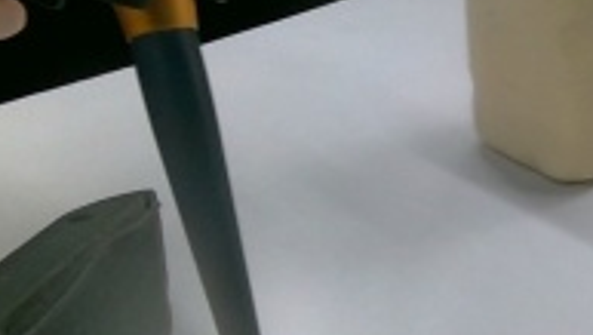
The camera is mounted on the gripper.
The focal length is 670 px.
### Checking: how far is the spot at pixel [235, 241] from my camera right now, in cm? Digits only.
18.0

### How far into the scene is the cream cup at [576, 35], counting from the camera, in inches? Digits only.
10.1

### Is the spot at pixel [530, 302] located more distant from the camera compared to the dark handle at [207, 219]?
Yes.

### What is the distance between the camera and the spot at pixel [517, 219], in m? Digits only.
0.288

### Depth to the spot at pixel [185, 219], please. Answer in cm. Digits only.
17.8

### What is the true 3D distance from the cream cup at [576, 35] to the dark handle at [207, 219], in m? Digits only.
0.170

